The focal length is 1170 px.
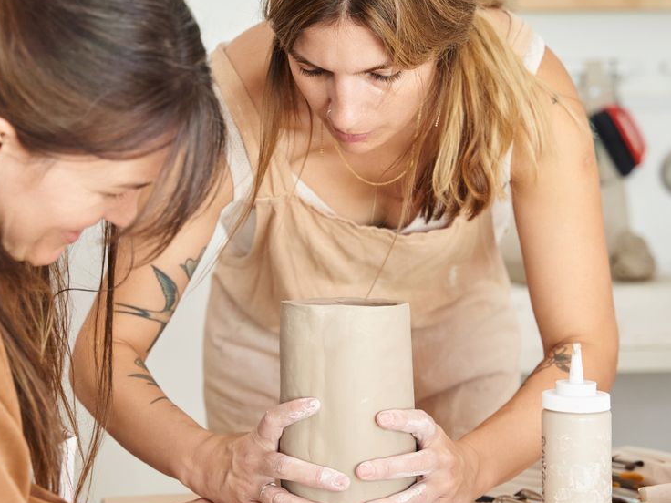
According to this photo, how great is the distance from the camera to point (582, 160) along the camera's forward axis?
60.1 inches

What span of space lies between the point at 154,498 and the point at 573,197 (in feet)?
2.15

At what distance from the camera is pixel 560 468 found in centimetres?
106

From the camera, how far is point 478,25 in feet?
4.79

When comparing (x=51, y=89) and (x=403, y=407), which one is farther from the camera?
(x=403, y=407)

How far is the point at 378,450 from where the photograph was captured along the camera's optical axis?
1.16 meters

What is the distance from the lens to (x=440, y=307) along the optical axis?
1.72m

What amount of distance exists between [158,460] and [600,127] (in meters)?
2.06

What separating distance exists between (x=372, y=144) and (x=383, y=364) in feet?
1.17

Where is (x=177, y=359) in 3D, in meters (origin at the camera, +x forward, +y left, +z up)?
(3.13, 0.42, -0.29)

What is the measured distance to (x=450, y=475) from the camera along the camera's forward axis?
4.01ft

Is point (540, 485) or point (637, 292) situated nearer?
point (540, 485)

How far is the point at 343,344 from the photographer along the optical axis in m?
1.14

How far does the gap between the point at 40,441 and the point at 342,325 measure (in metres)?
0.31

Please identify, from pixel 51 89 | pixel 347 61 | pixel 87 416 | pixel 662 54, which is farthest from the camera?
pixel 662 54

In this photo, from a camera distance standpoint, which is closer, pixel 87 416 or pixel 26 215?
pixel 26 215

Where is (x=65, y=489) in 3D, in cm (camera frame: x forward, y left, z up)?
(111, 26, -23)

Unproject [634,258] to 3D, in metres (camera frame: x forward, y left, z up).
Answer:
(2.92, -0.74, -0.02)

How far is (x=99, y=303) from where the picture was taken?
4.55 feet

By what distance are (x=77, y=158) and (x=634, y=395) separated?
2679 mm

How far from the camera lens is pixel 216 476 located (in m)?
1.29

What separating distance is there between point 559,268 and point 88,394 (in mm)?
630

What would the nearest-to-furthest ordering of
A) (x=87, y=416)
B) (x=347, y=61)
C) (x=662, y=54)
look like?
1. (x=347, y=61)
2. (x=87, y=416)
3. (x=662, y=54)
